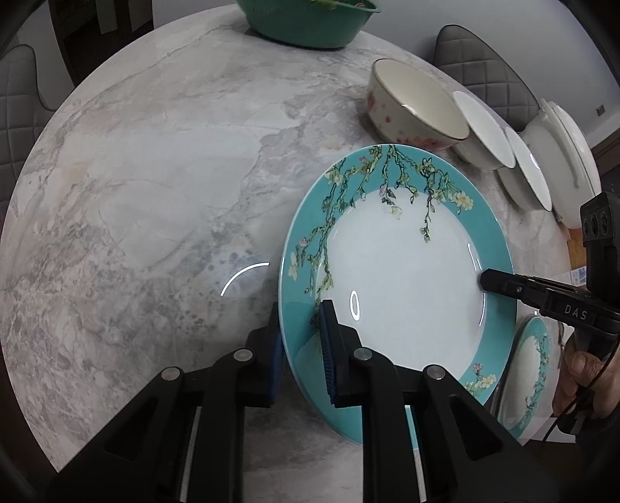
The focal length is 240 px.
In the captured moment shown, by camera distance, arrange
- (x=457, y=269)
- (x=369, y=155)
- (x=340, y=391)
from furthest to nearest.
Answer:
(x=457, y=269)
(x=369, y=155)
(x=340, y=391)

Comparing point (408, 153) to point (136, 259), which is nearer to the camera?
point (136, 259)

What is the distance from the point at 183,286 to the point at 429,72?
49.2 centimetres

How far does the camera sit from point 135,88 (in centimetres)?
15.7

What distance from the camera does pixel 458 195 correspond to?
17.1 cm

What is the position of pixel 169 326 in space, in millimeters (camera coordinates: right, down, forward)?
(-80, 47, 123)

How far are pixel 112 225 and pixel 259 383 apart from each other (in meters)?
0.14

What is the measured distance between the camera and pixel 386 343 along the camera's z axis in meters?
0.14

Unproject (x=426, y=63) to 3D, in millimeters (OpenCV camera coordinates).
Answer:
(242, -364, 319)

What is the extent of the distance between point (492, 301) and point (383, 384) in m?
0.18

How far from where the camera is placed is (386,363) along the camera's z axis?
2.78 inches

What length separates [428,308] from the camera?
0.16 meters

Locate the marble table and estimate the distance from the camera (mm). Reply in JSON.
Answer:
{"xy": [154, 193], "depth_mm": 140}

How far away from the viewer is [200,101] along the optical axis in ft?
0.55

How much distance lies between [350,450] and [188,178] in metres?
0.23

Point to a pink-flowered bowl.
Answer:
[414,108]

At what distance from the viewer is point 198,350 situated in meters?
0.12

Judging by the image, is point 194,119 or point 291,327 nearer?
point 291,327

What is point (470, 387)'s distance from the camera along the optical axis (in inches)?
5.26
